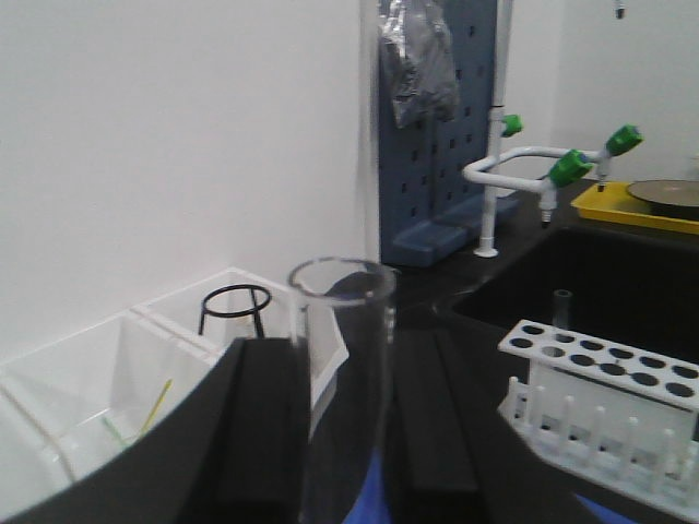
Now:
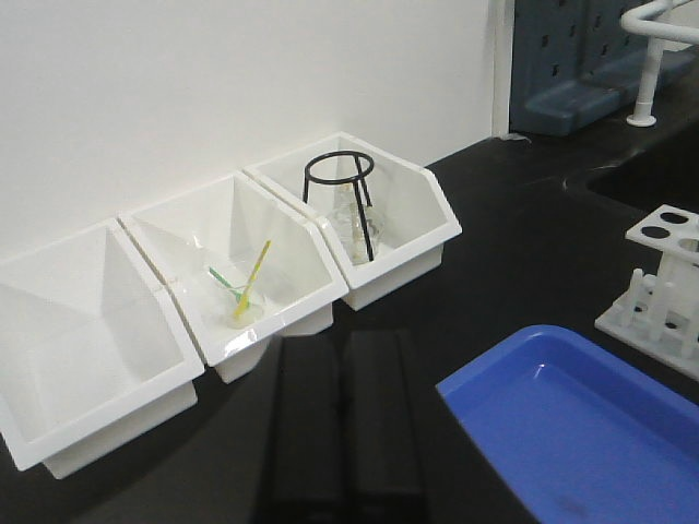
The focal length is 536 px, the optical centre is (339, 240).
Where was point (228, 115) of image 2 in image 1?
[119, 254]
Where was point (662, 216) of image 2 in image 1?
[523, 329]
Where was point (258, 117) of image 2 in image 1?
[149, 256]
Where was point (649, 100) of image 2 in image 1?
[490, 236]
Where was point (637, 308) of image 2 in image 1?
[516, 415]
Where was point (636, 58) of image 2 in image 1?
[475, 202]
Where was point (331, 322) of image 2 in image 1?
hidden
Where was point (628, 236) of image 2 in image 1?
[500, 348]
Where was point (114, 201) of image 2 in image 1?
out of view
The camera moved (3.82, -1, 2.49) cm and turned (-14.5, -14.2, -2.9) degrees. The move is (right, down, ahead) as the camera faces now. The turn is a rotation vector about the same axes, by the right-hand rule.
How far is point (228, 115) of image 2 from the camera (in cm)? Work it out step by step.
Same point in image 1: (119, 254)
Lens distortion: small
Corrected for the turn = (119, 254) rotated by (14.5, 14.2, 2.9) degrees = (262, 112)
Disparity in x = 262 - 228 = 34 px
Pixels from centre = 262 - 339 = -77 px
Depth = (focal length · move right - pixels from centre · move ahead) / disparity = (536 · 3.82 - (-77) · 2.49) / 34 = (2047.52 - (-191.73)) / 34 = 2239.25 / 34 = 65.9 cm
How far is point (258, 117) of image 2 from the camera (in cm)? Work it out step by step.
Same point in image 1: (149, 256)
Lens distortion: small
Corrected for the turn = (149, 256) rotated by (14.5, 14.2, 2.9) degrees = (290, 114)
Disparity in x = 290 - 258 = 32 px
Pixels from centre = 290 - 339 = -49 px
Depth = (focal length · move right - pixels from centre · move ahead) / disparity = (536 · 3.82 - (-49) · 2.49) / 32 = (2047.52 - (-122.01)) / 32 = 2169.53 / 32 = 67.8 cm
